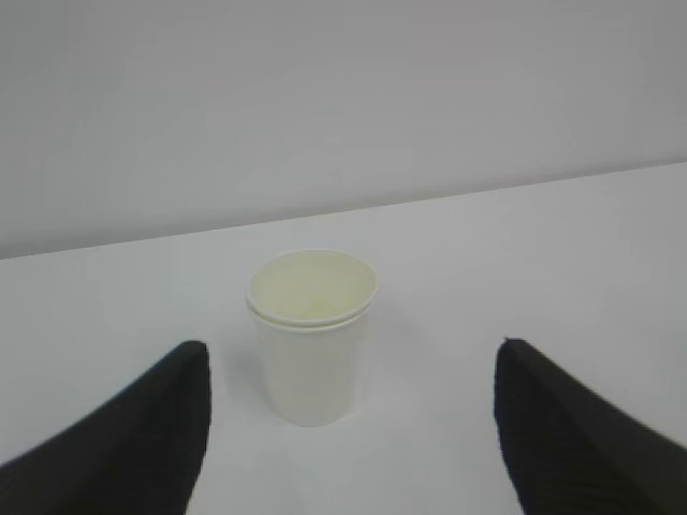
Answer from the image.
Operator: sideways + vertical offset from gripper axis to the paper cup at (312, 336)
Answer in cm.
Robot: left 1.9 cm and down 6.9 cm
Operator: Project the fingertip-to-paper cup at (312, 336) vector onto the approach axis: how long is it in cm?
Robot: approx. 13.1 cm
